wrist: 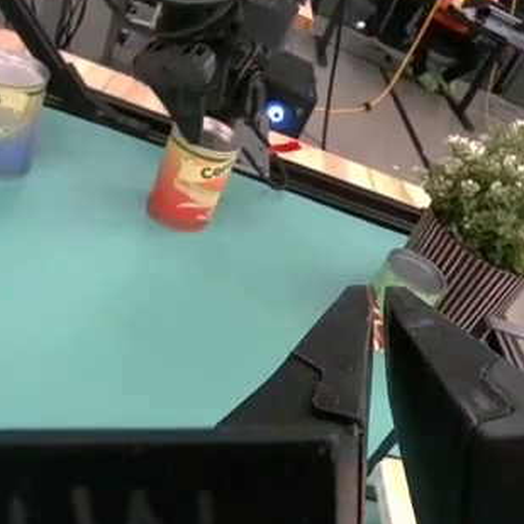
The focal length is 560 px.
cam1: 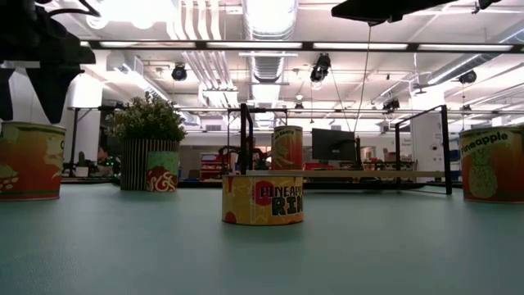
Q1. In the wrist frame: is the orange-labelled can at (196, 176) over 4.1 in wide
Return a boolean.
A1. false

